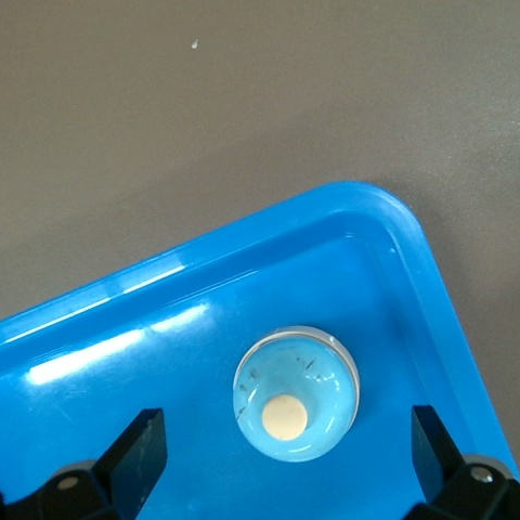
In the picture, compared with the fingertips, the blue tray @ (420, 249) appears higher.
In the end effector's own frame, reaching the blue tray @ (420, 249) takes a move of 5.7 centimeters right, 6.2 centimeters up and 2.7 centimeters forward.
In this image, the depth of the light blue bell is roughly 18.4 centimeters.
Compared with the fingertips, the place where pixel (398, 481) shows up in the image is lower.
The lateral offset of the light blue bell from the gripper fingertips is 0.2 centimeters right.
